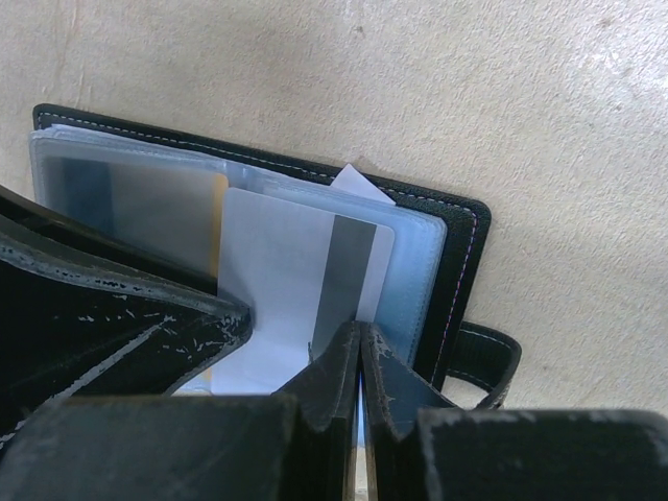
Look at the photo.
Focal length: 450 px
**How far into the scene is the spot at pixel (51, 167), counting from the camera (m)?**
~0.141 meters.

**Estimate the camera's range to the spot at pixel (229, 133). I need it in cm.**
~14.8 centimeters.

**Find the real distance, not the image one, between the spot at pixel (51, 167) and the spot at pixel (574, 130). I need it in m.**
~0.150 meters.

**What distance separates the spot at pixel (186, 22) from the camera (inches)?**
~5.5 inches.

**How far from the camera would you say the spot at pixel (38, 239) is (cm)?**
~9.7 centimeters.

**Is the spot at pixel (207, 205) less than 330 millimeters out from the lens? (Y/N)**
Y.

